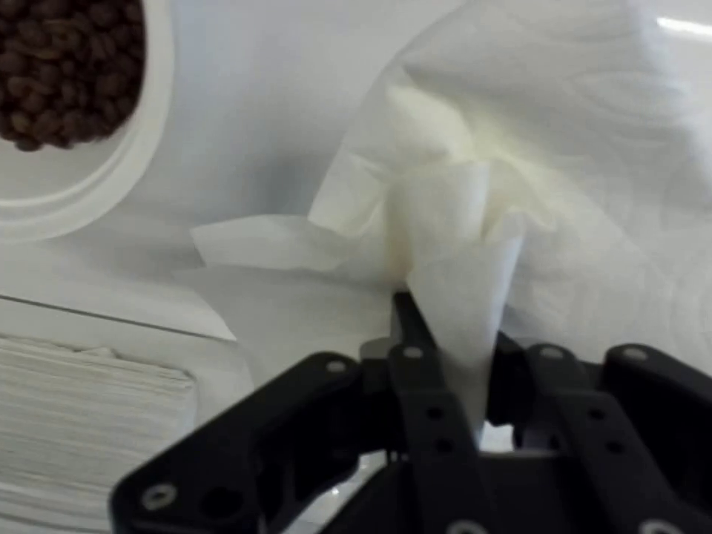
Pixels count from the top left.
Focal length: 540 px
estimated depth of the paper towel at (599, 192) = 5.8in
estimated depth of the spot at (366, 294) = 6.6in
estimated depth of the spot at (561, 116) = 5.5in
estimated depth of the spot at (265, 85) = 8.5in
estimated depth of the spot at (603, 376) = 4.8in
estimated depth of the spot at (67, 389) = 10.6in
